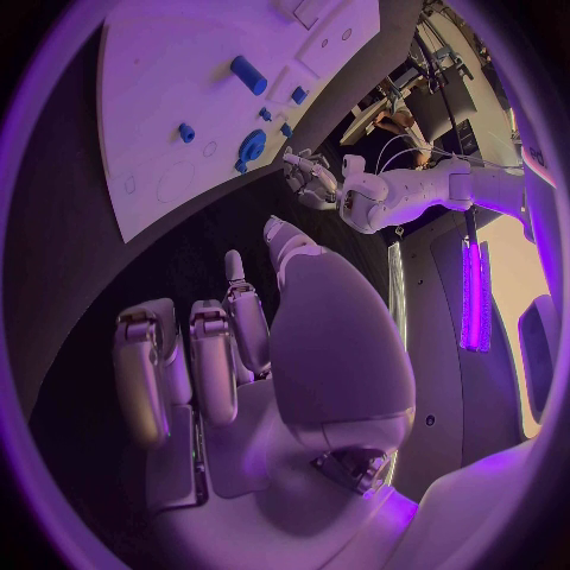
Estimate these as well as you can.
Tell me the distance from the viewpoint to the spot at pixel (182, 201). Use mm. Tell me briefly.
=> Relative to the camera, the spot at pixel (182, 201) sits at a depth of 230 millimeters.
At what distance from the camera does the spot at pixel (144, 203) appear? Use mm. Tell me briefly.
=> The z-distance from the camera to the spot at pixel (144, 203) is 155 millimeters.
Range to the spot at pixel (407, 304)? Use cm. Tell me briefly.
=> From the lens, the spot at pixel (407, 304) is about 156.2 centimeters away.
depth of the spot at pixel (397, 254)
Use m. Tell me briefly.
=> In this image, the depth of the spot at pixel (397, 254) is roughly 2.239 meters.
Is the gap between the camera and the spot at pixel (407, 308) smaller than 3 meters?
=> Yes.
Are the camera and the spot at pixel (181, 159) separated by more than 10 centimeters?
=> Yes.
